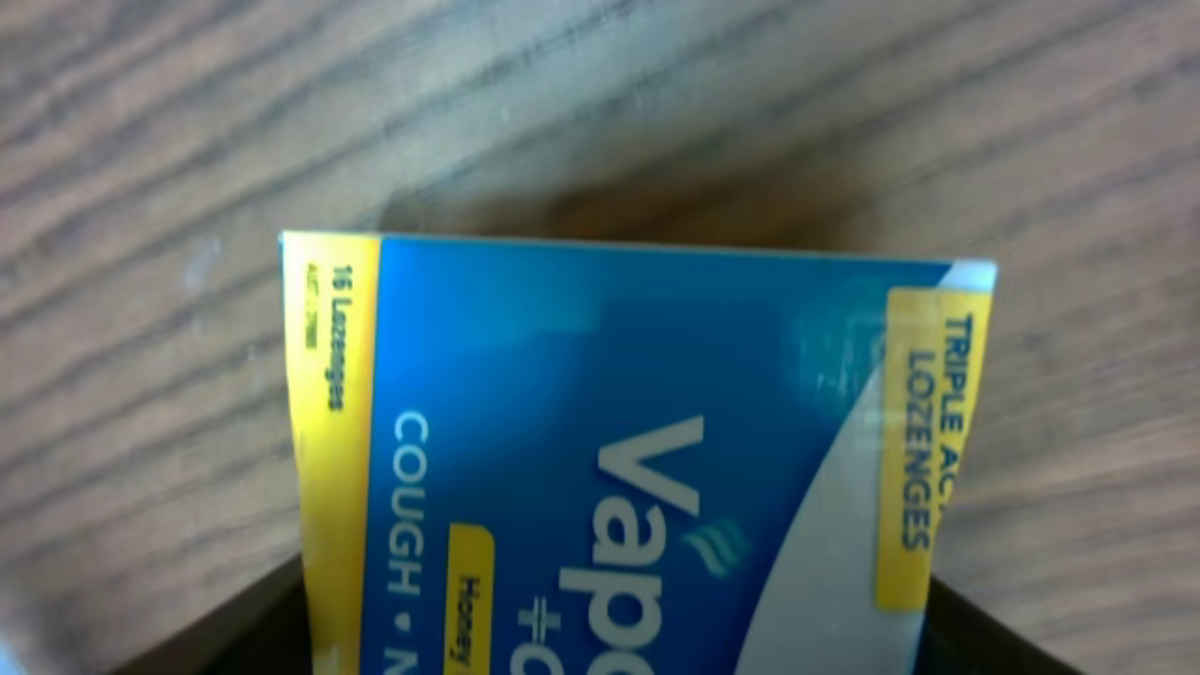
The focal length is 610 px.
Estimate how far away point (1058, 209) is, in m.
0.090
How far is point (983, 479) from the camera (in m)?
0.102
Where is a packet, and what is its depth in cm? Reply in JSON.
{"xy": [630, 434], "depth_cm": 6.7}
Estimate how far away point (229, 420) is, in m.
0.106
